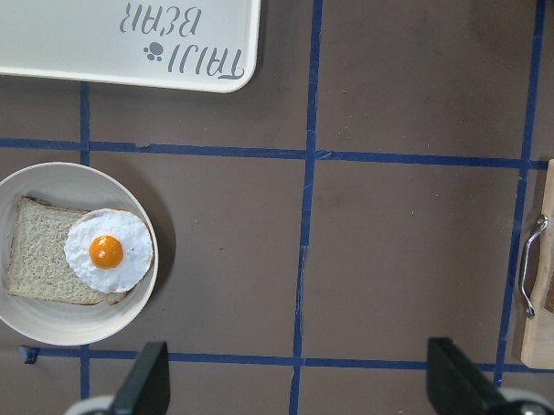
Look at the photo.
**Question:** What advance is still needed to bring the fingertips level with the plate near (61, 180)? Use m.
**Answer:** The plate near (61, 180) is 0.298m ahead.

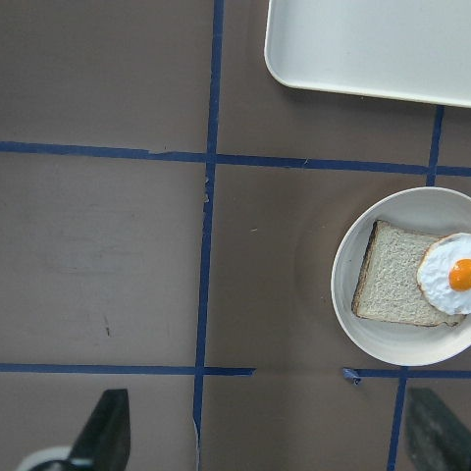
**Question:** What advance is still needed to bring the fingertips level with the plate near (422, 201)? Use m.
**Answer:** The plate near (422, 201) is 0.335m ahead.

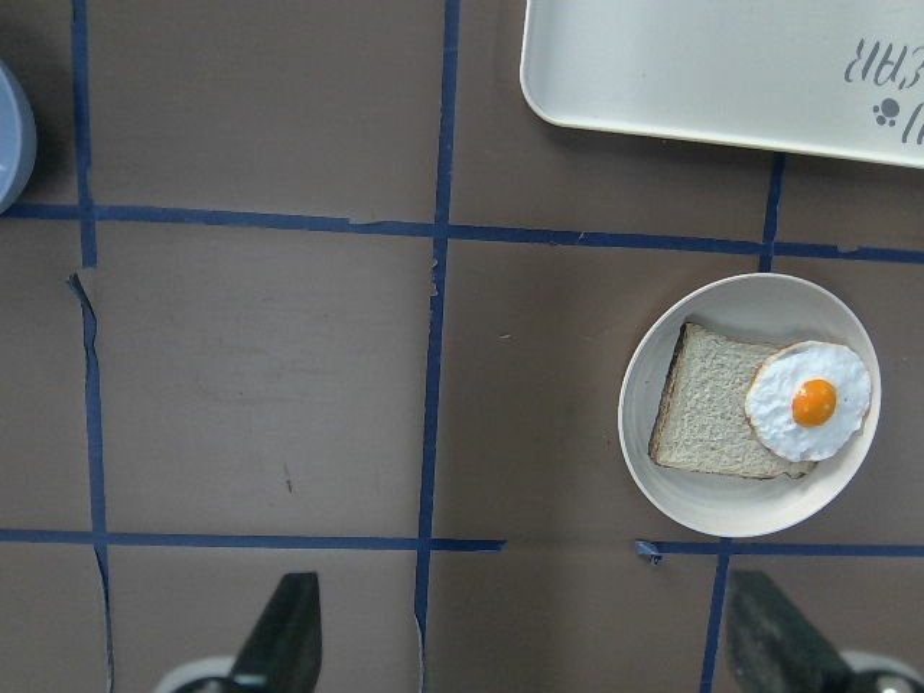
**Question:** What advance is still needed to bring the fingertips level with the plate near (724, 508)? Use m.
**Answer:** The plate near (724, 508) is 0.346m ahead.

